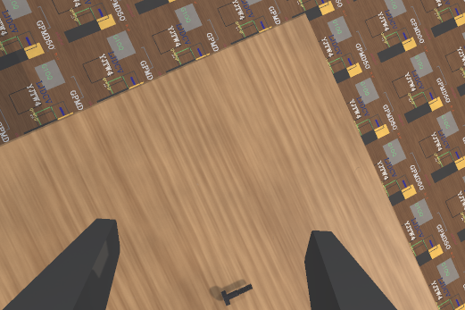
The bolt at 235,293: still ahead of the fingertips after they advance 300 millimetres in the direction they face?
no
how far ahead of the gripper tips is the spot at pixel 234,96 along its axis
(Unit: mm) Roughly is fine.
265 millimetres
Left/right offset of the bolt at 235,293 with respect to the end effector, in mm? Roughly is fine.
right by 17 millimetres
How far forward is the spot at pixel 22,144, measured from the fingertips along where the gripper points, in mm? Roughly is fine.
201 millimetres
right of the claw: the spot at pixel 22,144?
no
Do I correct left or right to get aligned with the spot at pixel 234,96?
right
